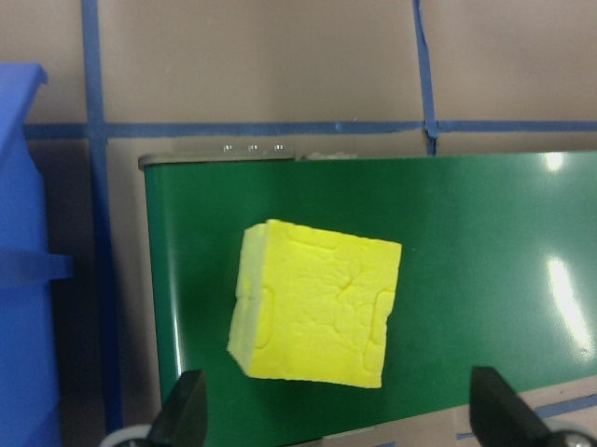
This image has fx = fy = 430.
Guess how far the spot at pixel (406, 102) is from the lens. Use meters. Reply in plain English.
0.338 m.

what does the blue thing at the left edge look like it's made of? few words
Smooth, hard plastic

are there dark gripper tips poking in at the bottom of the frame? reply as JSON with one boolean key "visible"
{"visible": true}

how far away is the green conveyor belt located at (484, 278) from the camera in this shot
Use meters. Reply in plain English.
0.263 m, roughly.

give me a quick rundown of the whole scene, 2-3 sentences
A yellow block with a creased, worn surface sits on a smooth green belt-like surface. Behind it is a light tan surface marked with crossing blue lines, and a blue object is partly in view on the left. Two dark, blurry gripper tips show at the bottom edge.

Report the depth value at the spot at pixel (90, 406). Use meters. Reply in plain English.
It's roughly 0.265 m from the lens.

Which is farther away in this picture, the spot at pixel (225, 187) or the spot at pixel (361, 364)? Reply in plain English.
The spot at pixel (225, 187) is further away.

